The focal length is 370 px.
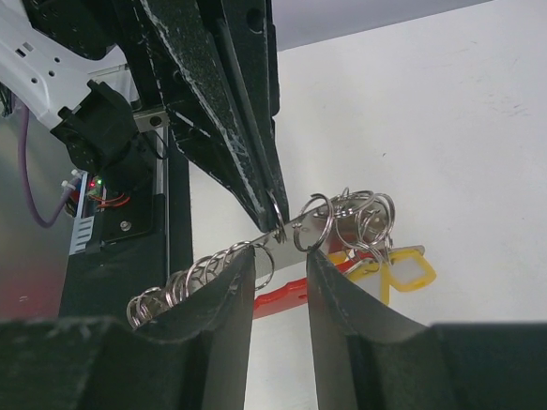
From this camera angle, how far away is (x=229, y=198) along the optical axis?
49.1 centimetres

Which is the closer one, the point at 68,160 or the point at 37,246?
the point at 37,246

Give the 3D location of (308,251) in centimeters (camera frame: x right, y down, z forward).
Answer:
(1.4, 1.8, 14.2)

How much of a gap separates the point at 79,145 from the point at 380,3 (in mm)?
598

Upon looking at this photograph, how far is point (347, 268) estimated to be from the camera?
0.533 ft

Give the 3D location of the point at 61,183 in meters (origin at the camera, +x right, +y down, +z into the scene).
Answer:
(-0.320, -0.032, 0.559)

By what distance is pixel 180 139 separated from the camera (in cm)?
18.7

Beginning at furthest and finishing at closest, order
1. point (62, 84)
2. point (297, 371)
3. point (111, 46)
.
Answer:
point (62, 84), point (297, 371), point (111, 46)

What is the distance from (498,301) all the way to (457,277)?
0.045 meters

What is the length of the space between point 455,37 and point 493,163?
10.95 inches

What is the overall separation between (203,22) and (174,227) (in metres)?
0.369

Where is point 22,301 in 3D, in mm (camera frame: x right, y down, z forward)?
(-307, 118, 448)

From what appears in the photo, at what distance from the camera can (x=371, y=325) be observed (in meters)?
0.074

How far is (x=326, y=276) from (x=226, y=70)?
0.281 feet

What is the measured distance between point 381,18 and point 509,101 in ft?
1.073

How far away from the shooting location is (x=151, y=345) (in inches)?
1.64

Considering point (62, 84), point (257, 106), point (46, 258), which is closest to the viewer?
point (257, 106)

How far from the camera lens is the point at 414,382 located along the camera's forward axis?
37 mm

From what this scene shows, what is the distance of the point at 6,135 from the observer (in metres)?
0.652

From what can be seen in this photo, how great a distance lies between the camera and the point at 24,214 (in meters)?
0.533

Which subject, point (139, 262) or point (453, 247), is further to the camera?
point (139, 262)

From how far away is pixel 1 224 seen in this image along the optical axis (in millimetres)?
528

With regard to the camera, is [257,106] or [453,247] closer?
[257,106]
